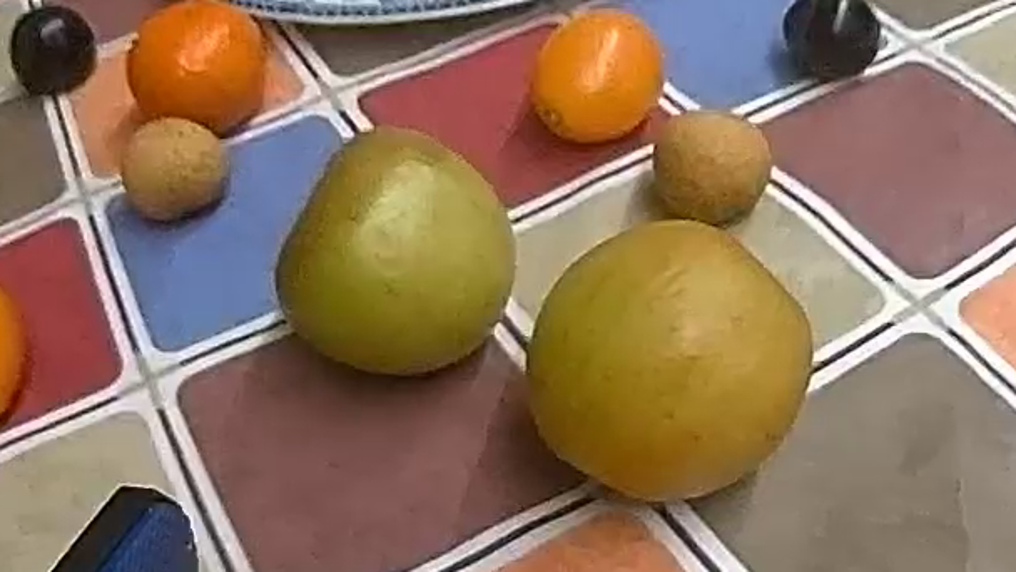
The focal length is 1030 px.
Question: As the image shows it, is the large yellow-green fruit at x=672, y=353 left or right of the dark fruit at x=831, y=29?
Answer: left

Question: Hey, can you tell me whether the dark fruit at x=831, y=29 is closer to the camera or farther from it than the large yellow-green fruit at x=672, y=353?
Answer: farther

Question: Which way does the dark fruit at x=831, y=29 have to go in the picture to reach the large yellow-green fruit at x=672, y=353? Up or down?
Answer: down

